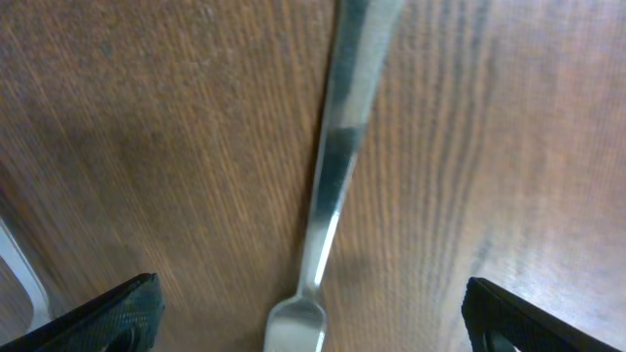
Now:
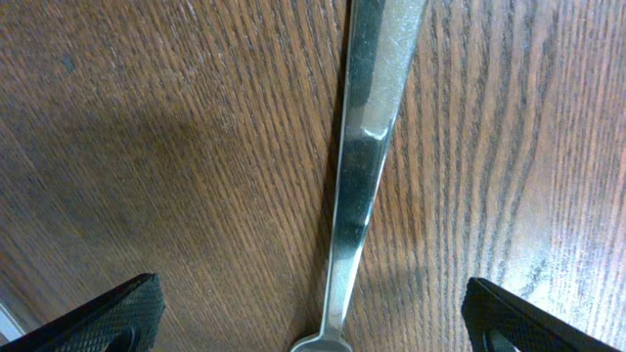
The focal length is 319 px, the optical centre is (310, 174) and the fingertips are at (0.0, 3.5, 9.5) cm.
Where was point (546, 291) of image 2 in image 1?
[490, 269]
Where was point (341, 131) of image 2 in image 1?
[323, 120]
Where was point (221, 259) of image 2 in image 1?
[217, 224]
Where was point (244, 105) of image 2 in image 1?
[246, 93]
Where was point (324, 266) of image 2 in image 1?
[303, 235]
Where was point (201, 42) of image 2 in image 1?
[216, 39]
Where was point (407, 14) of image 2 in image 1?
[380, 29]
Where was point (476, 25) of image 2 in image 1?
[434, 43]
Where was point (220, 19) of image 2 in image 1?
[233, 22]
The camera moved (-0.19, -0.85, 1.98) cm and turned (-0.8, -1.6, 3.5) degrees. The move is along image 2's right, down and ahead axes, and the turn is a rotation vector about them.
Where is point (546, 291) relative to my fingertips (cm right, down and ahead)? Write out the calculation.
Match in image 1: (490, 269)
Lens distortion: small
Without the rotation = (490, 269) rotated by (0.8, 1.6, -3.5) degrees = (507, 254)
Shift in x = 507 − 546 = -39 px
Pixels from centre = 507 − 310 = 197 px
Depth = (focal length × move right − pixels from centre × move ahead) ÷ shift = (319 × (-0.19) − 197 × 1.98) ÷ (-39) = (-60.61 − 390.06) ÷ (-39) = -450.67 ÷ (-39) = 11.6 cm
Right of the camera = (x − centre x) × depth ÷ focal length = (546 − 310) × 11.6 ÷ 319 = 8.6 cm
Down from the camera = (y − centre y) × depth ÷ focal length = (291 − 174) × 11.6 ÷ 319 = 4.3 cm
Offset = (right, down, depth) − fingertips = (8.6, 4.3, 11.6) − (0.0, 3.5, 9.5) = (8.6, 0.8, 2.1) cm
If I closed now, would that point be between the fingertips? no
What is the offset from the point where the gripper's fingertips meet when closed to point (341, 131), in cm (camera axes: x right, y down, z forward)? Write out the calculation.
Match in image 1: (323, 120)
Lens distortion: small
Without the rotation = (323, 120) rotated by (0.8, 1.6, -3.5) degrees = (329, 114)
Shift in y = 114 − 131 = -17 px
Pixels from centre = 114 − 174 = -60 px
Depth = (focal length × move down − pixels from centre × move ahead) ÷ shift = (319 × (-0.85) − (-60) × 1.98) ÷ (-17) = (-271.15 − (-118.8)) ÷ (-17) = -152.35 ÷ (-17) = 9.0 cm
Right of the camera = (x − centre x) × depth ÷ focal length = (341 − 310) × 9.0 ÷ 319 = 0.9 cm
Down from the camera = (y − centre y) × depth ÷ focal length = (131 − 174) × 9.0 ÷ 319 = -1.2 cm
Offset = (right, down, depth) − fingertips = (0.9, -1.2, 9.0) − (0.0, 3.5, 9.5) = (0.9, -4.7, -0.5) cm
If I closed now, would that point be between the fingertips? no
